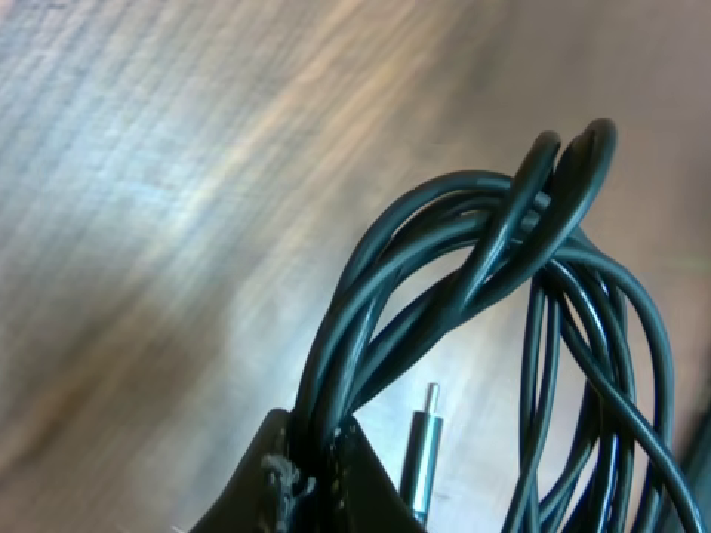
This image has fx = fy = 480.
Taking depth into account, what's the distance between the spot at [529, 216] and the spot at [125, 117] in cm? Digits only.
16.4
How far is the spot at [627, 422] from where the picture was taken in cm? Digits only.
12.6
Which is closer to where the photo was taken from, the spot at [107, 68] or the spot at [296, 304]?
spot at [107, 68]
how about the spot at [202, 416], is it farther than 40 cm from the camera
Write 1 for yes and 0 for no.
0
